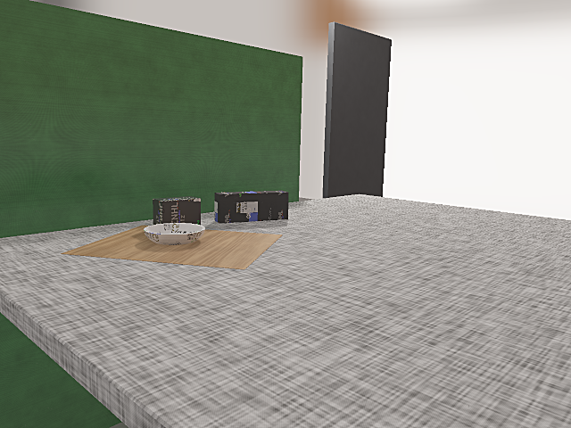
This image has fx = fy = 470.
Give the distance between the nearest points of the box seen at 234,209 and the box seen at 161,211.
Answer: approximately 5.2 centimeters
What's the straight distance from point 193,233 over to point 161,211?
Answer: approximately 14.6 centimeters
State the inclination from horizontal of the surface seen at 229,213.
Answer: approximately 90 deg
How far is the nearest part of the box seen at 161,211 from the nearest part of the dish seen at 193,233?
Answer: approximately 3.6 centimeters
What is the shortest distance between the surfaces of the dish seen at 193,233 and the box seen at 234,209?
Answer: approximately 13.1 centimeters
